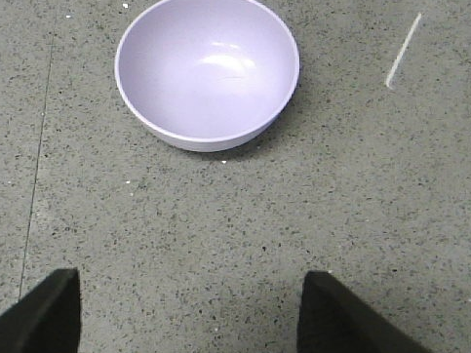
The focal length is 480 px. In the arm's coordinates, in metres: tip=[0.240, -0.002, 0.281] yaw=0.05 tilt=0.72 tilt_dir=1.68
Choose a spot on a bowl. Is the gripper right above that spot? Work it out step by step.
Bowl: at (208, 63)
Spot straight below the gripper: (203, 342)
Error right in the picture ≈ 0.004 m
Error up in the picture ≈ 0.218 m
Picture right, in the arm's axes = (cos(yaw), sin(yaw)) = (cos(0.05), sin(0.05)) = (0.999, 0.050)
Picture up, in the arm's axes = (-sin(yaw), cos(yaw)) = (-0.050, 0.999)
Move = error right × picture right + error up × picture up = 0.004 × (0.999, 0.050) + 0.218 × (-0.050, 0.999) = (-0.007, 0.218) m
Target = tip + move = (0.240, -0.002) + (-0.007, 0.218) = (0.233, 0.216) m
Distance to move = √((-0.007)² + 0.218²) = 0.218 m
Lined up (within 0.02 m)? 0.218 ≥ 0.02, so no
